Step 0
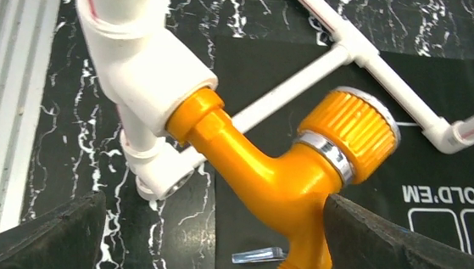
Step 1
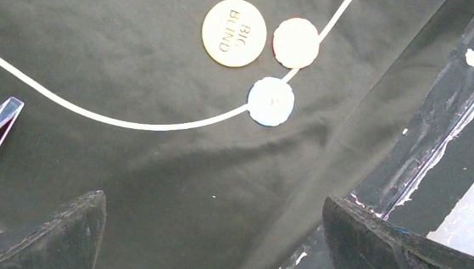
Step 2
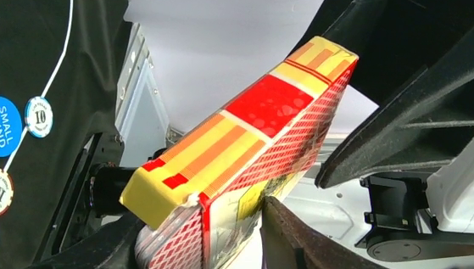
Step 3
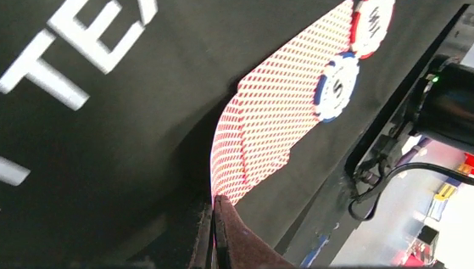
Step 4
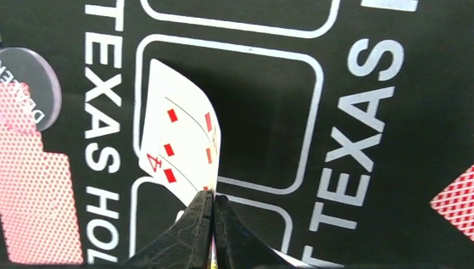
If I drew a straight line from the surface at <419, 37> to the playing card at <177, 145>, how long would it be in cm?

As the crow flies, the surface at <419, 37> to the playing card at <177, 145> is 11.8cm.

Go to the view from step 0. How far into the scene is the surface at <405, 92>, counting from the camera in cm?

Relative to the camera, the surface at <405, 92> sits at a depth of 53.1cm.

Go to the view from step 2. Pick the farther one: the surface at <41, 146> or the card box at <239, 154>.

Of the surface at <41, 146> and the card box at <239, 154>, the more distant from the viewpoint is the surface at <41, 146>.

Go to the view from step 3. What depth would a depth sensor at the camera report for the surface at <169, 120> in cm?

The surface at <169, 120> is at a depth of 13.2cm.

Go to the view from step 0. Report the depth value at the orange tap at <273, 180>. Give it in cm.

The range from the camera to the orange tap at <273, 180> is 15.4cm.

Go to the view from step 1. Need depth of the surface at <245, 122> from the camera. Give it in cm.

Relative to the camera, the surface at <245, 122> sits at a depth of 30.5cm.

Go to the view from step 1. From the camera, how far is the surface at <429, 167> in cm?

Measured from the camera, the surface at <429, 167> is 35.2cm away.

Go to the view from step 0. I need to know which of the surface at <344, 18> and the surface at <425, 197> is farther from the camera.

Comparing how far the surface at <344, 18> and the surface at <425, 197> are from the camera, the farther is the surface at <344, 18>.

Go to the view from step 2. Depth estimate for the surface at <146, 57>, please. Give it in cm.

The image puts the surface at <146, 57> at a depth of 64.7cm.

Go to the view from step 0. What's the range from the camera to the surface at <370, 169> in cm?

By my estimate, the surface at <370, 169> is 16.0cm from the camera.

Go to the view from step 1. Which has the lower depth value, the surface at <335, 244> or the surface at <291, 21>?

Checking the surface at <335, 244> against the surface at <291, 21>, the one with less depth is the surface at <335, 244>.

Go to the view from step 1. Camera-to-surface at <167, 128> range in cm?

The distance between the camera and the surface at <167, 128> comes out to 29.1cm.

